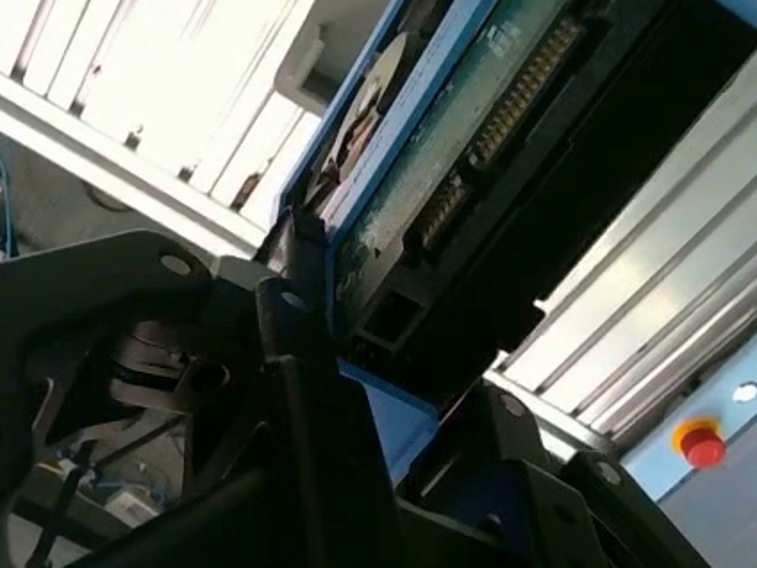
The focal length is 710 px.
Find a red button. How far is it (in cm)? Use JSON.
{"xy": [704, 447], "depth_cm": 51.9}
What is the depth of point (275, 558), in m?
0.07
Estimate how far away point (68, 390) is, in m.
0.10
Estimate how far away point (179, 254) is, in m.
0.11
